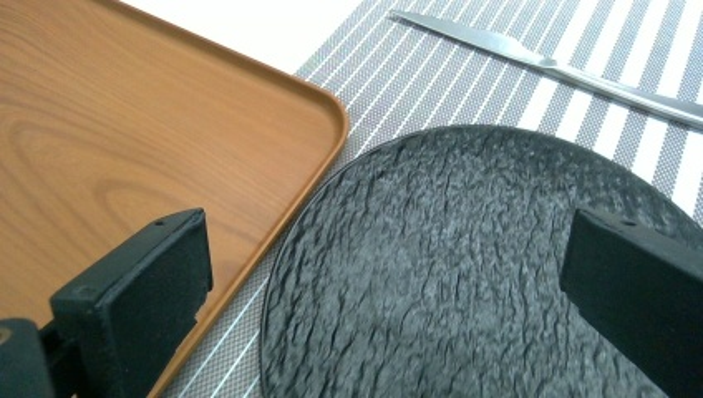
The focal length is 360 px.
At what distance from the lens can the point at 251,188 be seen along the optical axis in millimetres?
211

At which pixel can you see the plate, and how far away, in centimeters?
[465,274], 17.6 centimeters

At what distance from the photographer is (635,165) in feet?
0.690

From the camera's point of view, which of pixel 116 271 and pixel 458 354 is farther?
pixel 458 354

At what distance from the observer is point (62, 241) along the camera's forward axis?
20.1 centimetres

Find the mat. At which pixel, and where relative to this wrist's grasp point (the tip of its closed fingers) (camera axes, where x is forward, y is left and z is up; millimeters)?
(431, 75), offset (138, -48, 92)

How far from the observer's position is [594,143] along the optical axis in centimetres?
21.8

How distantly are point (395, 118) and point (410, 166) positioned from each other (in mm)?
53

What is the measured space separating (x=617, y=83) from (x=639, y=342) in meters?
0.223

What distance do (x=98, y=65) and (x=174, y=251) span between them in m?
0.269

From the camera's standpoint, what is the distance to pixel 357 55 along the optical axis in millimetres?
263

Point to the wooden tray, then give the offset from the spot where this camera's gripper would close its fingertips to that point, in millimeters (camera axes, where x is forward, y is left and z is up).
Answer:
(125, 108), offset (133, 163, 68)

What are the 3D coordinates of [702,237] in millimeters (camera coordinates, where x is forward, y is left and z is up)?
(166, -163, -18)

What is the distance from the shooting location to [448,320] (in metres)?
0.167

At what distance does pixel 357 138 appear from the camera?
0.228 m

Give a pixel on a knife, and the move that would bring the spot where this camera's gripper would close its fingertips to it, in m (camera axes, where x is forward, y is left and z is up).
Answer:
(572, 75), offset (0.127, -0.139, 0.089)

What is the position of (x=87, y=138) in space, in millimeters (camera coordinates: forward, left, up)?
(234, 173, 39)

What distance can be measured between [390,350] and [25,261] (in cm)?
20.2

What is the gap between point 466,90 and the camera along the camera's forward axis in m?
0.243

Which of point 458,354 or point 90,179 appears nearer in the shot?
point 458,354
